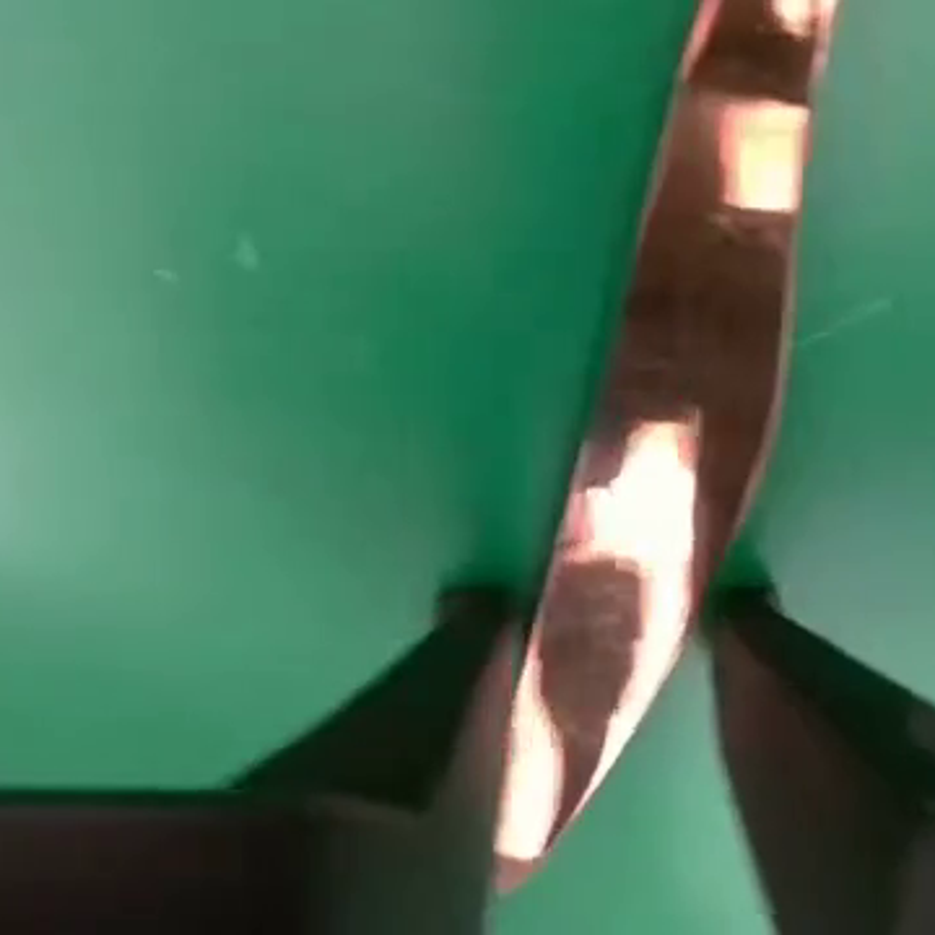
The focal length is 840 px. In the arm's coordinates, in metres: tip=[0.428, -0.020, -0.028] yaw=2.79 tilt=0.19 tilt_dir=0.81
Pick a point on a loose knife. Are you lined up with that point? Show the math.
Loose knife: pixel (663, 468)
Where the gripper would land: (616, 614)
Gap right in the picture: about 0.004 m
Gap up in the picture: about 0.025 m
Picture right, in the arm's axes = (cos(yaw), sin(yaw)) = (cos(2.79), sin(2.79)) = (-0.939, 0.344)
Picture up, in the arm's axes = (-sin(yaw), cos(yaw)) = (-0.344, -0.939)
Move = gap right * picture right + gap up * picture up = 0.004 * (-0.939, 0.344) + 0.025 * (-0.344, -0.939) = (-0.012, -0.022) m
Goal = tip + move = (0.428, -0.020) + (-0.012, -0.022) = (0.416, -0.042) m
Length of the move = sqrt((-0.012)^2 + (-0.022)^2) = 0.025 m
Lined up (within 0.02 m)? 0.025 >= 0.02, so no
